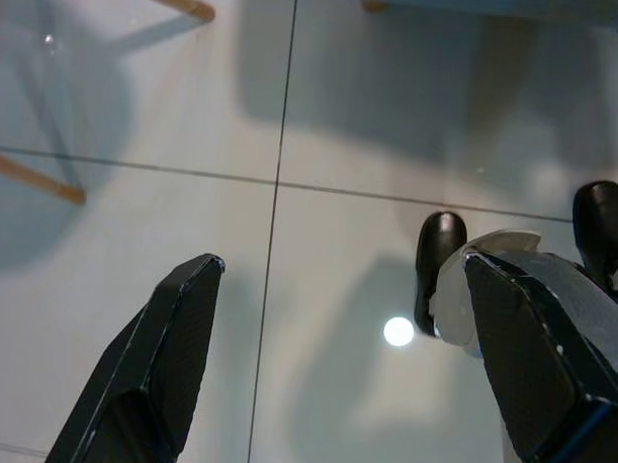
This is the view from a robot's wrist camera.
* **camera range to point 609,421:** 6 cm.
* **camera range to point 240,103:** 63 cm.
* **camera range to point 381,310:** 63 cm.
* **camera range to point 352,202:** 62 cm.
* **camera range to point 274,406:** 68 cm.
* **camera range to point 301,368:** 66 cm.
